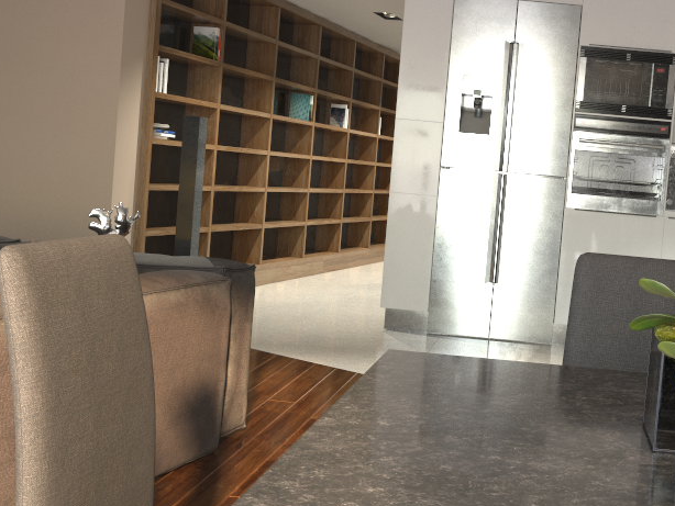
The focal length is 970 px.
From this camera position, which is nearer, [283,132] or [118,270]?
[118,270]

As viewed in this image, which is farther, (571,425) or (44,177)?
(44,177)

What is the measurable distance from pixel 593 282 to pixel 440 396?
700mm

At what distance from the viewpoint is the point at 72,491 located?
57.6 inches

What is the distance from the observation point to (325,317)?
7.18m

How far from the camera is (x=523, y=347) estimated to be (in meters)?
6.40

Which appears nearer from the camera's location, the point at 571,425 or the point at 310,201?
the point at 571,425

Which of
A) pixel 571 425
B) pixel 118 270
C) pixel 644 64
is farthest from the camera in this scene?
pixel 644 64

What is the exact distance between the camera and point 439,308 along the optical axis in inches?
265

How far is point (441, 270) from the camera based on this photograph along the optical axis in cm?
670

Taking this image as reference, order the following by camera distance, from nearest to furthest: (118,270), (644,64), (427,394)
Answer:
(427,394), (118,270), (644,64)

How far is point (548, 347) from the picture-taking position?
6452 millimetres

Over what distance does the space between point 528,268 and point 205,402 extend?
11.4ft

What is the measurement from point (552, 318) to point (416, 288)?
968mm

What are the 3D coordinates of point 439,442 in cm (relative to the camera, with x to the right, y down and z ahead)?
(13, 25, 127)

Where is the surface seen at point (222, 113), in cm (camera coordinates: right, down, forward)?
(-93, -117, 840)

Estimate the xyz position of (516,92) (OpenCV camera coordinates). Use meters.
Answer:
(1.21, -1.10, 6.49)

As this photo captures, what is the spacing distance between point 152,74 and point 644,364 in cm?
538

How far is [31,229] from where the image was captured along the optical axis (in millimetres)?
6923

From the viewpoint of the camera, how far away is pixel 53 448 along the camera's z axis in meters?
1.41

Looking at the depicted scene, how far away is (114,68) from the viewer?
21.8ft

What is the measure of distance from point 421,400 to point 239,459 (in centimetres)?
233

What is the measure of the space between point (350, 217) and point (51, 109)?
4565mm
